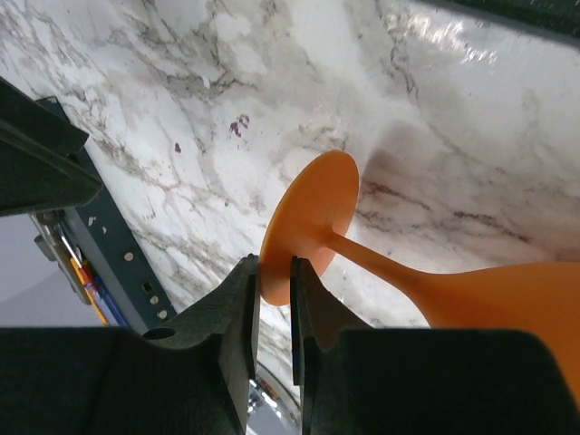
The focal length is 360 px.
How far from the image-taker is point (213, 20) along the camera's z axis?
0.635 feet

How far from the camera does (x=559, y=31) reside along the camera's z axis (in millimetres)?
108

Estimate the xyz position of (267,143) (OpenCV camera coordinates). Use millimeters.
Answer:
(-15, -47, 213)

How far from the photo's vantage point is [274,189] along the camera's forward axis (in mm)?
229

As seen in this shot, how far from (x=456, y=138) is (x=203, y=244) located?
248mm

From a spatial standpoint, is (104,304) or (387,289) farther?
(104,304)

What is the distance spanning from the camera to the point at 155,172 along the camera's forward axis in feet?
1.07

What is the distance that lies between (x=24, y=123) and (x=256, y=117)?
0.13 meters

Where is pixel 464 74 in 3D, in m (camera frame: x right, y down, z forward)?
(0.063, -0.054, 0.129)

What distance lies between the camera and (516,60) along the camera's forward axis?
11.7 cm

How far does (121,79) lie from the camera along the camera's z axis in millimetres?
285

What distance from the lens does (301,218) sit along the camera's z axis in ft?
0.48

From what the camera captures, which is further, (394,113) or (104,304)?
(104,304)

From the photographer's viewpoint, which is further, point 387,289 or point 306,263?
point 387,289

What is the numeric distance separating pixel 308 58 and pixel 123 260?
0.38 meters

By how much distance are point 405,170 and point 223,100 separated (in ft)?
0.40

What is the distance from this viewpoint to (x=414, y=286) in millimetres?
136

